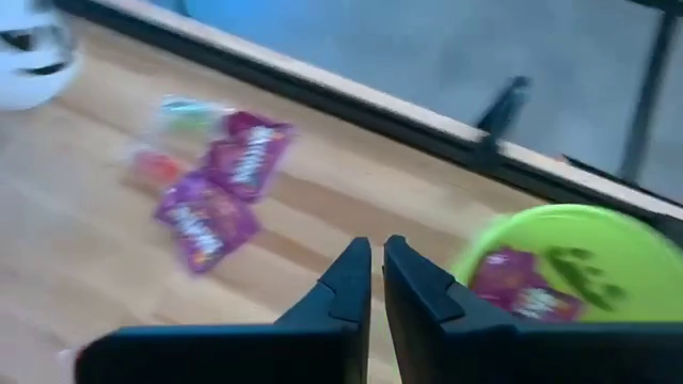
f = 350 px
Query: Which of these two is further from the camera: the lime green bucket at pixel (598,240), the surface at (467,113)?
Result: The surface at (467,113)
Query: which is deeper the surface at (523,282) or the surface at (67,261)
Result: The surface at (67,261)
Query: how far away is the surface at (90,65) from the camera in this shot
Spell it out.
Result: Three hundred fifty-seven millimetres
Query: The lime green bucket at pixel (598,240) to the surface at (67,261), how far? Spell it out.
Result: Four hundred nineteen millimetres
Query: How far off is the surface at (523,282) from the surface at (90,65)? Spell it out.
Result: Four hundred fifty-eight millimetres
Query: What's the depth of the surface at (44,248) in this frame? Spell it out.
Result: Three hundred twelve millimetres
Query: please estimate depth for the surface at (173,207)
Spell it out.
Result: Three hundred two millimetres
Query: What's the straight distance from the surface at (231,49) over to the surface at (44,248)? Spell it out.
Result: Two hundred fifty-two millimetres
